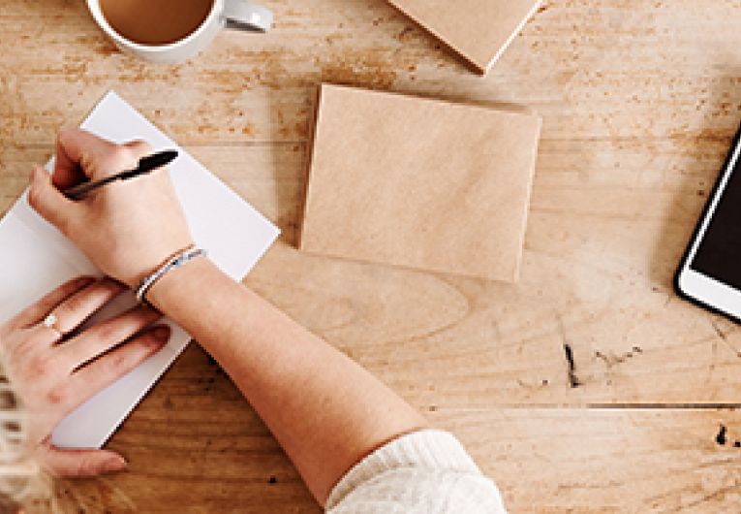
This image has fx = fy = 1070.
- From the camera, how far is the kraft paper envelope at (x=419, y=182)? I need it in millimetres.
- approx. 781 millimetres
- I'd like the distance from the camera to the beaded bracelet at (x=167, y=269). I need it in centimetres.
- approx. 76.6 centimetres
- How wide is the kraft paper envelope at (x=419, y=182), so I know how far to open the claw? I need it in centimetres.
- approx. 16.2 centimetres
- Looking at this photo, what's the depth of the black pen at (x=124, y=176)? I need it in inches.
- approx. 29.5 inches
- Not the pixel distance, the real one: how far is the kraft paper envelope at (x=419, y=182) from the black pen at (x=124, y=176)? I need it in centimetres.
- approx. 21.1 centimetres
